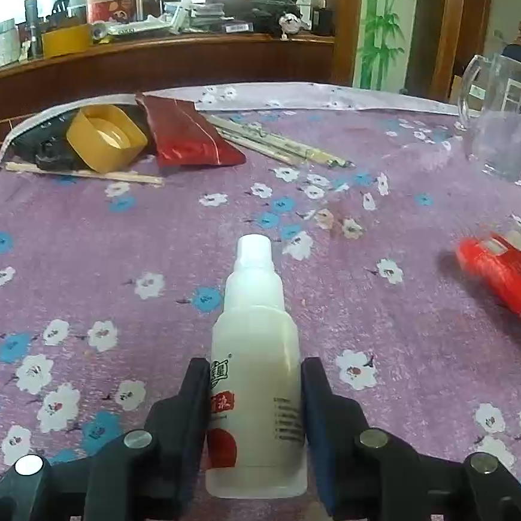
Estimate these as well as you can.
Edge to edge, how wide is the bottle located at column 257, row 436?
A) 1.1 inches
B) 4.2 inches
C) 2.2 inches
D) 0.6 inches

A

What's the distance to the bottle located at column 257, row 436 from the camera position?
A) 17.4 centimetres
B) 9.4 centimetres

B

